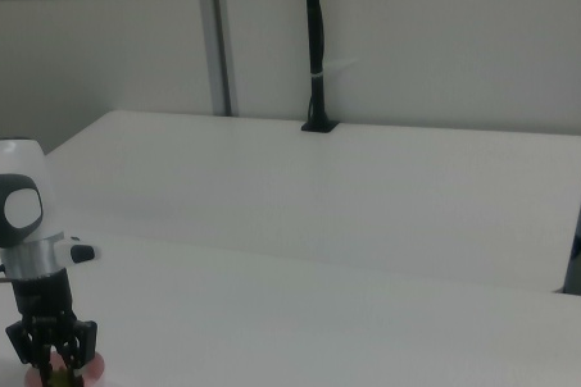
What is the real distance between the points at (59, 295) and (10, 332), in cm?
10.9
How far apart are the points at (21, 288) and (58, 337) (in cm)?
8.5
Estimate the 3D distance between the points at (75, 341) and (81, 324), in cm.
4.4
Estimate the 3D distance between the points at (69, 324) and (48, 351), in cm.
7.9
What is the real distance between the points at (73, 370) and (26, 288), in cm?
13.6
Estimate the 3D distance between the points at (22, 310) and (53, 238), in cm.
10.8
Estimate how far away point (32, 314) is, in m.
1.038
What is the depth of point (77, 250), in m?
1.039
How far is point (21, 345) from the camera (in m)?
1.099
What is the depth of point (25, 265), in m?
1.011
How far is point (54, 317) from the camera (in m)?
1.058
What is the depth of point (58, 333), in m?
1.063
